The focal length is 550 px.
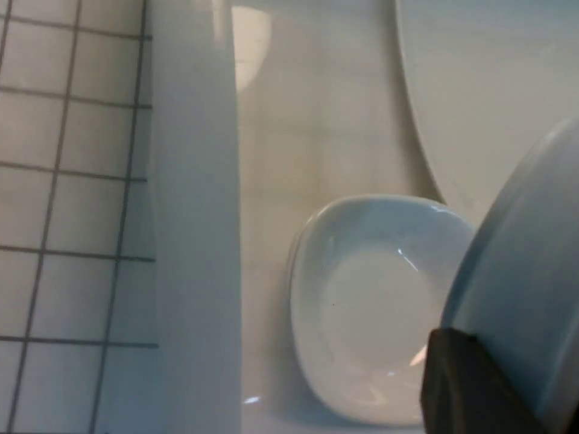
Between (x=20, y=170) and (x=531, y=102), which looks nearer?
(x=20, y=170)

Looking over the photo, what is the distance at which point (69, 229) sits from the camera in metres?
0.31

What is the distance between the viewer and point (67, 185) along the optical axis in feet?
1.03

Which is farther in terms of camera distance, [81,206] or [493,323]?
[81,206]

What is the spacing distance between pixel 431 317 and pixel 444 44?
0.22m

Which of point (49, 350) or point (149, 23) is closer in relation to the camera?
point (49, 350)

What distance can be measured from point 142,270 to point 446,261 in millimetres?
187

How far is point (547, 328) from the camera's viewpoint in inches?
3.63

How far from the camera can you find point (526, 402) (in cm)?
8.9

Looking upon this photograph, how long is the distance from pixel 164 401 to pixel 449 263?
0.625 feet

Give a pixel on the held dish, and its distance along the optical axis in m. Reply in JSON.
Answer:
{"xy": [553, 259], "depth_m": 0.096}

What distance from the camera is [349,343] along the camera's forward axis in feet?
1.05

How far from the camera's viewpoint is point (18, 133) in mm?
315

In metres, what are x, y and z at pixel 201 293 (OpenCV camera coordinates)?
(-0.052, 0.045, 0.320)

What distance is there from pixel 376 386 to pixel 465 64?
0.26 meters

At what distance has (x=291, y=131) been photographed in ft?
1.22

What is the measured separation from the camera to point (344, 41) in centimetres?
40.4

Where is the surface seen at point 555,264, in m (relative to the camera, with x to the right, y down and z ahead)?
(0.045, 0.008, 0.095)
